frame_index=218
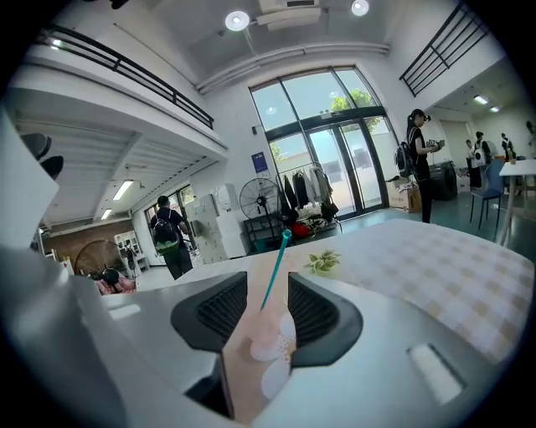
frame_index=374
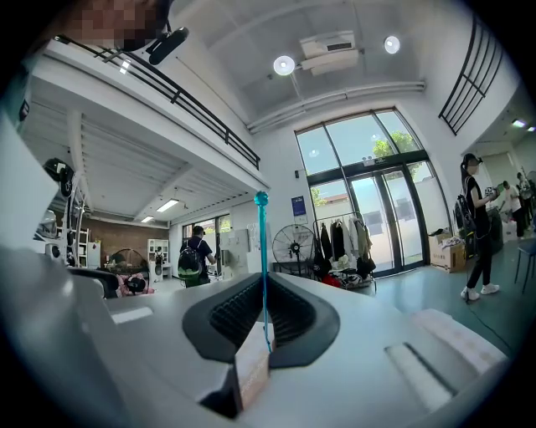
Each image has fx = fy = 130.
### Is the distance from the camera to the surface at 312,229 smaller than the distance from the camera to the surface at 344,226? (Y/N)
N.

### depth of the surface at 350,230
It's about 2.17 m away.

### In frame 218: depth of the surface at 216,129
2.93 m from the camera.

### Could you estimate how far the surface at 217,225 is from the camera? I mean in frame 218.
Roughly 2.72 m.

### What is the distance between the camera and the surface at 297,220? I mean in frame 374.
2.88 m or so.

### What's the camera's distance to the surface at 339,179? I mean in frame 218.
About 2.81 m.

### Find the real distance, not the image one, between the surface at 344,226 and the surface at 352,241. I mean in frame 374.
I get 0.34 m.

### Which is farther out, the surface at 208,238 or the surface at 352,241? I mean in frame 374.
The surface at 208,238 is deeper.

